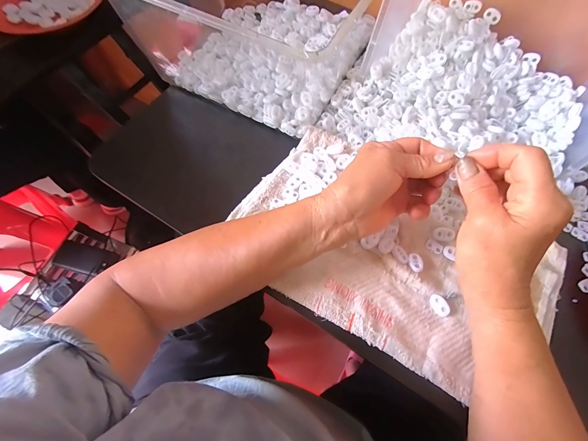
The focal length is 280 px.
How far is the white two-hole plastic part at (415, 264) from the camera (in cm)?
30.8
